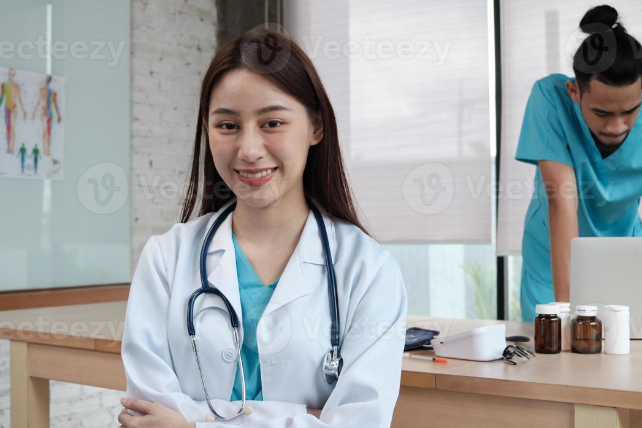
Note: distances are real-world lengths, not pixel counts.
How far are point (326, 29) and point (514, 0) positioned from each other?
1081 mm

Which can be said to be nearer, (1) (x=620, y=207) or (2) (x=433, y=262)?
(1) (x=620, y=207)

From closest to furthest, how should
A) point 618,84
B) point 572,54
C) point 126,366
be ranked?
point 126,366, point 618,84, point 572,54

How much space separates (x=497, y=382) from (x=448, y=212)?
92.8 inches

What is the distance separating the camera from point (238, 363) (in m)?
1.36

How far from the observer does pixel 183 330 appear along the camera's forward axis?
1.39 meters

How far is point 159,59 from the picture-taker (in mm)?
4257

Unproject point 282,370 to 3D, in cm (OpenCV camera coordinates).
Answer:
(-7, 27, 136)

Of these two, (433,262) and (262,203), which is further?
(433,262)

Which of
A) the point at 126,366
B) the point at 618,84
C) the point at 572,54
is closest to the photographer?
the point at 126,366

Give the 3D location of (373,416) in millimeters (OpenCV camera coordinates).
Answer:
(86, 331, 1286)

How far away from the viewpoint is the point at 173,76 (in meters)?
4.33

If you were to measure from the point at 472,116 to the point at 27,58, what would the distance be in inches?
82.6

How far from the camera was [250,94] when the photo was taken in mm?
1395

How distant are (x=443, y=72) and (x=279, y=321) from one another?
8.86ft

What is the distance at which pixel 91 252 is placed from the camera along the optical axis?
12.8 ft

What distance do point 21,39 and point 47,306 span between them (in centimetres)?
123

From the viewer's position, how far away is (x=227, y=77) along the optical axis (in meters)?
1.43

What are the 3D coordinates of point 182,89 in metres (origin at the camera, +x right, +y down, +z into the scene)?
(-0.78, -0.70, 4.39)

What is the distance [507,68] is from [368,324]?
2.60 metres

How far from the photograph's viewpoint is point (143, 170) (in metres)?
4.16

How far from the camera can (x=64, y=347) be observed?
7.21 feet

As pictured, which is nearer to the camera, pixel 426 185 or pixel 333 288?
pixel 333 288
